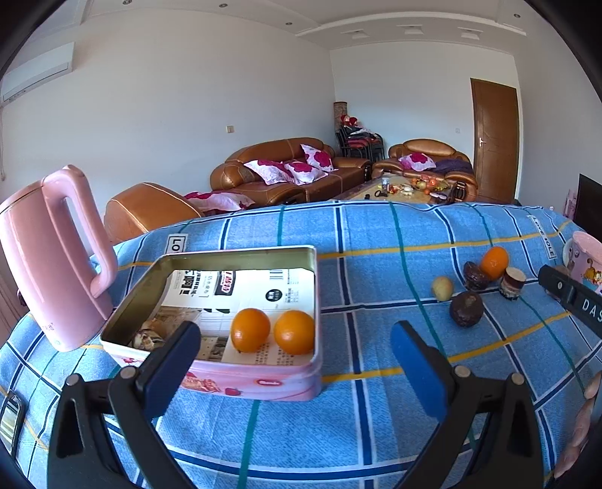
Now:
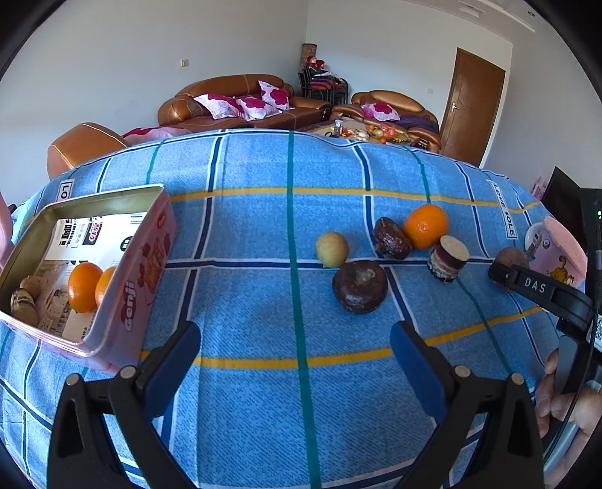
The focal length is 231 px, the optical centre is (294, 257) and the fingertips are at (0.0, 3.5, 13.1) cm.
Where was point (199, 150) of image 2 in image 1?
[323, 218]
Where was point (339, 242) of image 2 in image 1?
[448, 282]
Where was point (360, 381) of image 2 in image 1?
[480, 366]
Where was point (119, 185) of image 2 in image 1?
[248, 244]
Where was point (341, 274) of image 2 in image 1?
[456, 302]
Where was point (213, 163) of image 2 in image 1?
[339, 229]
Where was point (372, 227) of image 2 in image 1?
[459, 270]
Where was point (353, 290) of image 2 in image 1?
[465, 311]
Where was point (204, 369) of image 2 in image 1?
[385, 377]
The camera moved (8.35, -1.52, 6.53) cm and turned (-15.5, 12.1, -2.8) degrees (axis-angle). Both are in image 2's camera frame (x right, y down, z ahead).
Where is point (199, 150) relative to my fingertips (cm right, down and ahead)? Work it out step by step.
Match in image 1: (323, 218)
Lens distortion: too large to triangulate
Estimated depth ≈ 21.5 cm
Right of the camera ≈ -10.2 cm
Down from the camera ≈ -11.5 cm
From the fingertips = (right, down, depth) - fingertips = (-10.2, -11.5, 21.5) - (0.0, 3.5, 13.1) = (-10.2, -15.0, 8.4) cm
Between the fingers? no
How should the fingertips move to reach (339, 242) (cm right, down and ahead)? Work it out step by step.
Match in image 1: (448, 282)
Lens distortion: too large to triangulate
Estimated depth ≈ 17.0 cm
Right of the camera = (x - centre x) * depth / focal length = (339 - 294) * 17.0 / 231 = 3.3 cm
Down from the camera = (y - centre y) * depth / focal length = (242 - 257) * 17.0 / 231 = -1.1 cm
From the fingertips = (right, down, depth) - fingertips = (3.3, -1.1, 17.0) - (0.0, 3.5, 13.1) = (3.3, -4.6, 3.9) cm
Between the fingers? no
